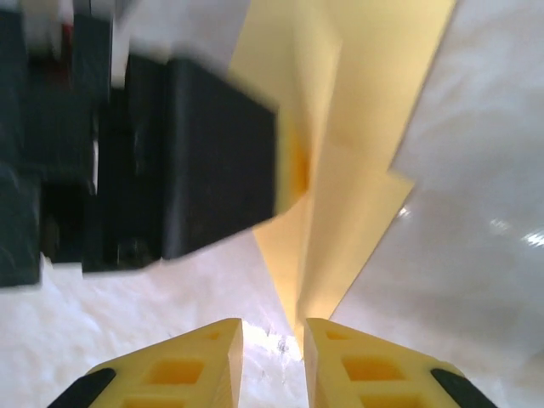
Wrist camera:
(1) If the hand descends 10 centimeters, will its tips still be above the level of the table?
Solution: no
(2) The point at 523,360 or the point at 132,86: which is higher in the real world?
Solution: the point at 132,86
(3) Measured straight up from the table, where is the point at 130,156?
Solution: 8.5 centimeters
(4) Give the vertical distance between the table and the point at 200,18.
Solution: 0.0 centimeters
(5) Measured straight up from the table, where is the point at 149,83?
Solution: 8.1 centimeters
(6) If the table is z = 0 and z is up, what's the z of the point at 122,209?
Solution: 8.6 centimeters
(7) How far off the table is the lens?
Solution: 14.5 centimeters
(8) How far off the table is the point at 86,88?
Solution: 9.9 centimeters
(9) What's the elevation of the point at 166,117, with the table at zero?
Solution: 7.8 centimeters
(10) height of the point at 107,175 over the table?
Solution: 9.0 centimeters
